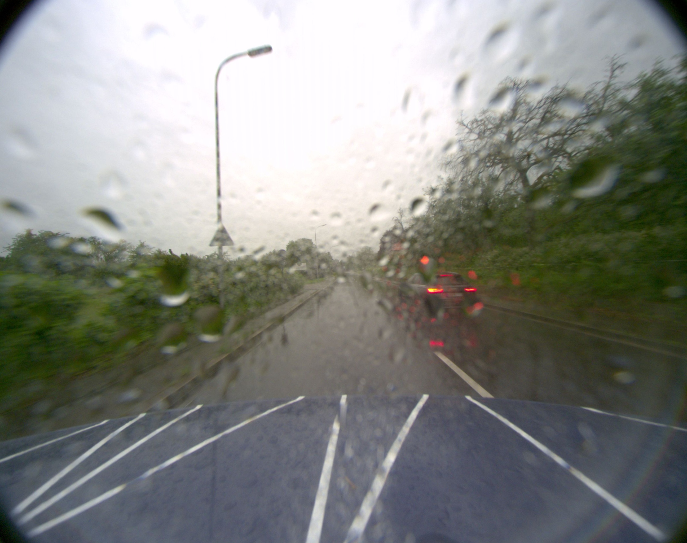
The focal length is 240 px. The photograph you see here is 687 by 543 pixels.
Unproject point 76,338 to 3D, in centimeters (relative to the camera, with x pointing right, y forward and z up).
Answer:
(-430, 386, -103)

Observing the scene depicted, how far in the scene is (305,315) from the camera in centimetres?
968

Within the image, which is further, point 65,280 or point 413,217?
point 65,280

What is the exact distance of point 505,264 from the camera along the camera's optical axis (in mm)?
14206

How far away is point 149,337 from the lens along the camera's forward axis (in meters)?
4.92

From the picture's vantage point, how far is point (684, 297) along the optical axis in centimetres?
538

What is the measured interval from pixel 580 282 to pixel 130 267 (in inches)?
2490

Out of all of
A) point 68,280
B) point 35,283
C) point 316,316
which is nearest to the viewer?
point 316,316

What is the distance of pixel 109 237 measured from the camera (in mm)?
62482

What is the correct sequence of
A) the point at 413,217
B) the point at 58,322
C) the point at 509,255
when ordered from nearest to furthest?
the point at 58,322 < the point at 509,255 < the point at 413,217

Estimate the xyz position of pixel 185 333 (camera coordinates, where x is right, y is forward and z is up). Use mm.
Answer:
(-3780, 5730, -1406)

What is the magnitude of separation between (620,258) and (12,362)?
50.3ft

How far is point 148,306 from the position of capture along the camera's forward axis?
5.04 meters

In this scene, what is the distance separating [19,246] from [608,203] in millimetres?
76449

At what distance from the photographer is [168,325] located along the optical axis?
5.41m

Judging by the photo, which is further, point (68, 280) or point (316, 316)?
point (68, 280)

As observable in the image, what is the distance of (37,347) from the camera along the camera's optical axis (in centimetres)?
318

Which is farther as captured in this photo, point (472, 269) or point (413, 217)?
point (413, 217)

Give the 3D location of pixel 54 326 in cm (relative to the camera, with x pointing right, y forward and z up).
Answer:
(-410, 341, -73)

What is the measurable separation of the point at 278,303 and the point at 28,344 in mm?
9918

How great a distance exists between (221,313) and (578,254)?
44.9 feet

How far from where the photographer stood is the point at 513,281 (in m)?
10.0

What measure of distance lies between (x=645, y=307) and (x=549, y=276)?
3.99 m
